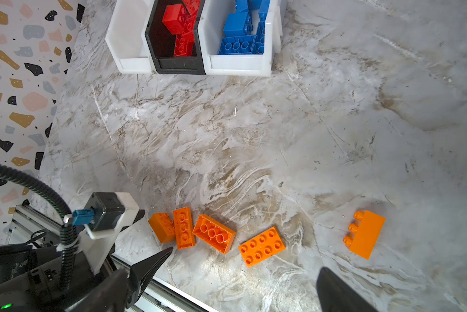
Query: What's the camera's distance to the small orange plastic brick at x=362, y=238 in cm? Round it.
Result: Depth: 22 cm.
Query: what's the real distance the red lego at x=176, y=16 to the small orange plastic brick at x=362, y=238
Report lengths in cm. Round it.
Result: approx 44 cm
Query: How long does the small orange plastic brick at x=362, y=238 measure from end to end in cm? Round it.
Result: Maybe 5 cm.
